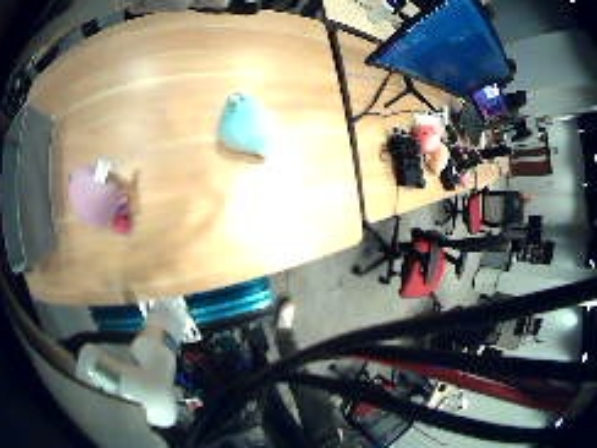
> Depth to the wooden table at [182, 67], please. Give it in m. Tell me briefly. If something is missing from the image, reply 'not visible'.
Roughly 0.286 meters from the viewpoint.
> Any idea how far the blue sloped panel at [439, 37] is from pixel [194, 253] in m? Answer in a sentence. If something is missing from the image, reply 'not visible'.
My estimate is 0.856 meters.
> When you look at this picture and think about how far things are from the camera, which would you say is nearer, the light blue toy or pixel [395, 299]? Answer in a sentence. If something is missing from the image, reply 'not visible'.
That's the light blue toy.
> i need the depth for pixel [182, 140]
Give it in m. Tell me briefly.
About 0.326 meters.
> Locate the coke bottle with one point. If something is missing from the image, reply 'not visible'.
not visible
